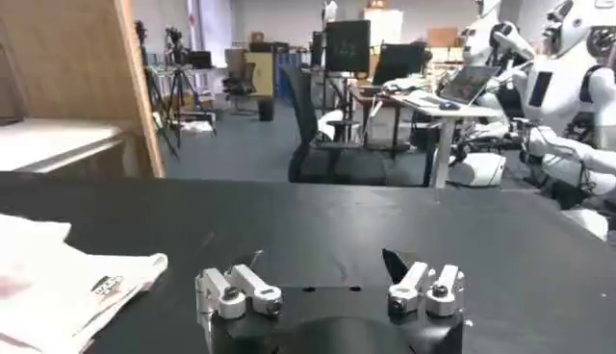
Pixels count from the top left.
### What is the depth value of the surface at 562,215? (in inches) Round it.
20 inches

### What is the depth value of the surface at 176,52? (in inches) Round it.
161 inches

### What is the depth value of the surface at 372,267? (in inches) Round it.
15 inches

